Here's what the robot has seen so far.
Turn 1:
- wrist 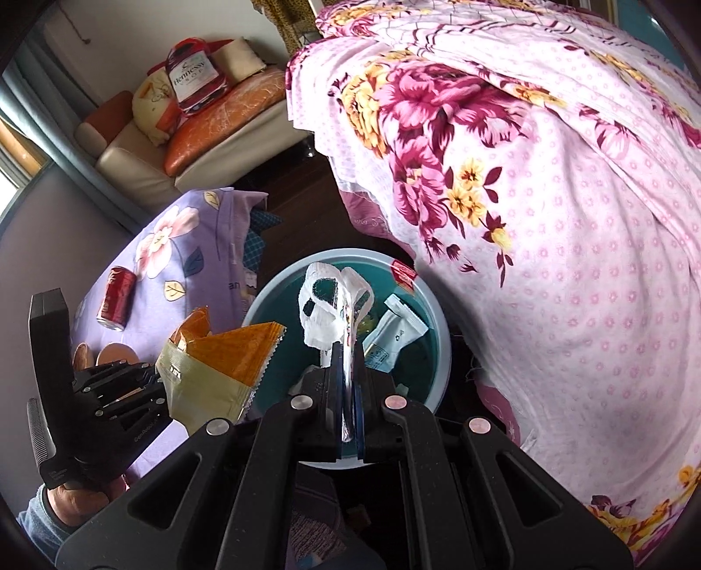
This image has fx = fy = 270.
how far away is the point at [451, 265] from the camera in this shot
24.9 cm.
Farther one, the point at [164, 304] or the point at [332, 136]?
The point at [332, 136].
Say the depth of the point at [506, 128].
15.2 cm.
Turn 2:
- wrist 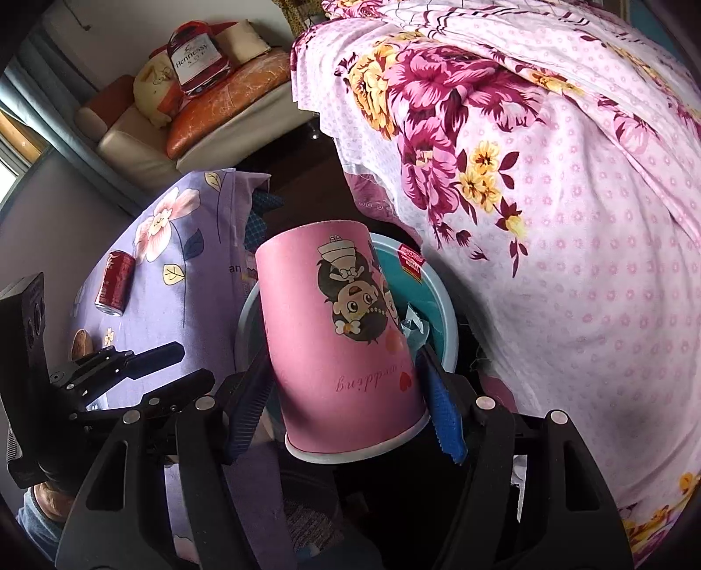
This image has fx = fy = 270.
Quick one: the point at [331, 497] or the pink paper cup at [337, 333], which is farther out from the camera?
The point at [331, 497].
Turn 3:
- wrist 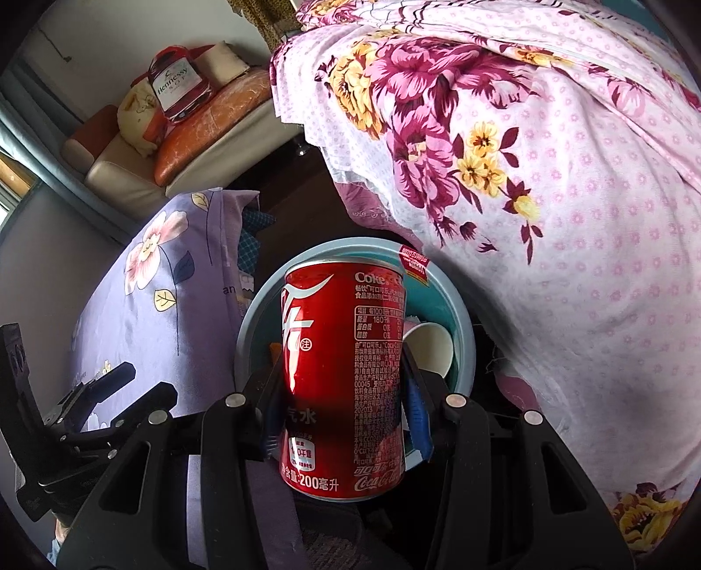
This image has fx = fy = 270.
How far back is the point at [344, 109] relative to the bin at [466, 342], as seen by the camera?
9.4 cm.
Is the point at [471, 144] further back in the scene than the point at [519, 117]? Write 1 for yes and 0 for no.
1
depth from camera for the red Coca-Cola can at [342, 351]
8.8 cm.
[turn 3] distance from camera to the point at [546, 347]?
16.6 cm.
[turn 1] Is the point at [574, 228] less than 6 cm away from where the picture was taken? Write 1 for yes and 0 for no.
0
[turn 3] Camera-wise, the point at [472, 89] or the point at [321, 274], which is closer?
The point at [321, 274].
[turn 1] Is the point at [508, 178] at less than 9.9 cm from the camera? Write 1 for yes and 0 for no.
0
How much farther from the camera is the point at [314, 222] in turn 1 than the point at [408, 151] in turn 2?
76.9 cm.
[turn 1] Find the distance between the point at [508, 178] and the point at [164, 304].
38.9 cm.
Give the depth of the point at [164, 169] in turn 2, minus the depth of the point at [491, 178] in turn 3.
71.8 cm.
